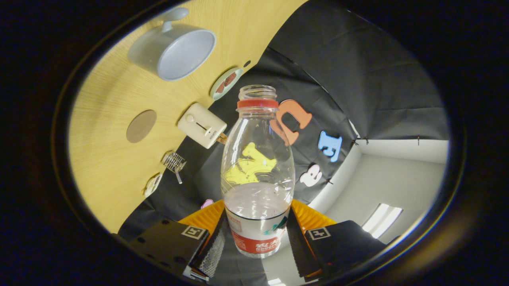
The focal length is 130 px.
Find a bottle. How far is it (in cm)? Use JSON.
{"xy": [257, 165], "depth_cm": 9.0}
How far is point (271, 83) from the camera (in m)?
0.794
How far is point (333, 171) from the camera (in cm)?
125.9
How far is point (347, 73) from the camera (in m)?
0.630
